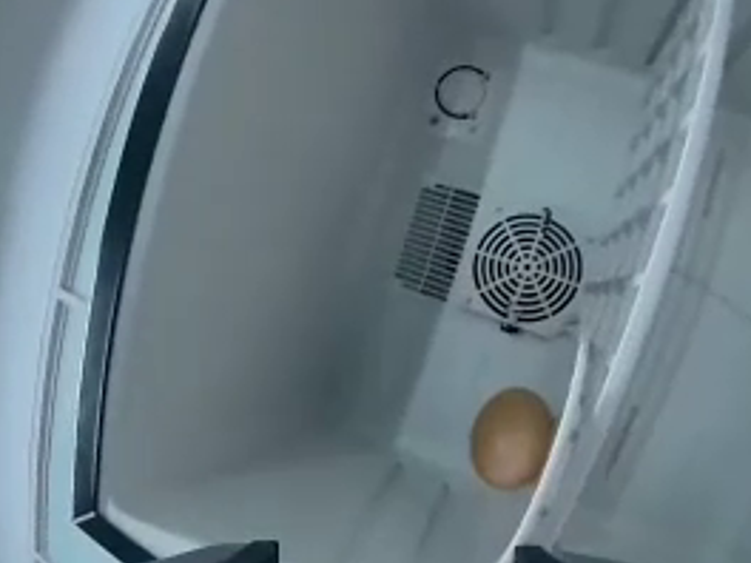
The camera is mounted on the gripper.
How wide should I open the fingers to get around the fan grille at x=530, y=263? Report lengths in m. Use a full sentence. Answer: The span of the fan grille at x=530, y=263 from edge to edge is 0.080 m.
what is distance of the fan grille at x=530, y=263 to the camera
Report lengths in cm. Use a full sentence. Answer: In camera coordinates, the fan grille at x=530, y=263 has a depth of 30.4 cm.
